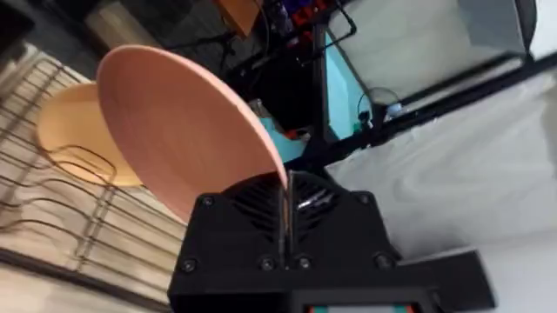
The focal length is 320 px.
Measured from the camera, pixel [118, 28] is 1.6 meters away.
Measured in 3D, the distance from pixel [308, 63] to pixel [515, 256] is 1.5 meters.
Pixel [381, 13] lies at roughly 2.4 meters from the camera.
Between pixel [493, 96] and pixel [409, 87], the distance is 1.8 meters.
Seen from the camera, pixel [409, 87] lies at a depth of 2.8 meters.
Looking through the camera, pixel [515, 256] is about 1.2 meters away.
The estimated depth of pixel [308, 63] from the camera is 2.1 meters.
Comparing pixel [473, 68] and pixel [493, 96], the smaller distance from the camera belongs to pixel [493, 96].
